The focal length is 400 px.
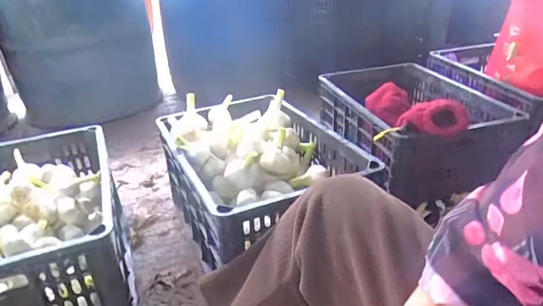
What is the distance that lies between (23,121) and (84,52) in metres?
0.55

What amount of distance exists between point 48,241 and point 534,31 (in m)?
1.25

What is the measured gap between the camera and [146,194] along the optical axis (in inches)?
43.31

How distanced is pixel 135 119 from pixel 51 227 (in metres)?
1.22

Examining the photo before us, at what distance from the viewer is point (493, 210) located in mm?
264

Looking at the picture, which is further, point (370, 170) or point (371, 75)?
point (371, 75)

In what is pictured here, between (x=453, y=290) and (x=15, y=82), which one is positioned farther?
(x=15, y=82)

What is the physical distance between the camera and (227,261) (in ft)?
1.99

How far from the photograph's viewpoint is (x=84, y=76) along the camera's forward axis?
1.62 metres

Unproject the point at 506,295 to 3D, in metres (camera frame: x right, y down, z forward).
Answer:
(0.174, 0.106, 0.296)

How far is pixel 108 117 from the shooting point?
1.86 metres

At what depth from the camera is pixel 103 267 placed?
55.6 cm

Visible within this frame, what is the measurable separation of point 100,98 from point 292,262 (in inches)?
59.30

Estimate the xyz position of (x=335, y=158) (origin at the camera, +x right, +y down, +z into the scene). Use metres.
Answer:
(0.132, 0.011, 0.816)

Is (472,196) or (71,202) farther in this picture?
(71,202)

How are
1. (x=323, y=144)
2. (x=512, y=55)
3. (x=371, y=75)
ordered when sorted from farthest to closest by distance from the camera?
(x=371, y=75) → (x=512, y=55) → (x=323, y=144)

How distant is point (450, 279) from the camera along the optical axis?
0.32 meters

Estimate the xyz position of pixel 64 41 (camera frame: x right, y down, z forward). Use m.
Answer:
(-0.767, -0.412, 1.473)

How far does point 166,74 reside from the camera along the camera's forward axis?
200.7 cm

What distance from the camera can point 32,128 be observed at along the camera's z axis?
178.8 centimetres

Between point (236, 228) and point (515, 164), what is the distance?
39.5 centimetres

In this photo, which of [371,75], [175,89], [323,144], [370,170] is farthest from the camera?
[175,89]

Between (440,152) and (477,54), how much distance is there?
0.88m
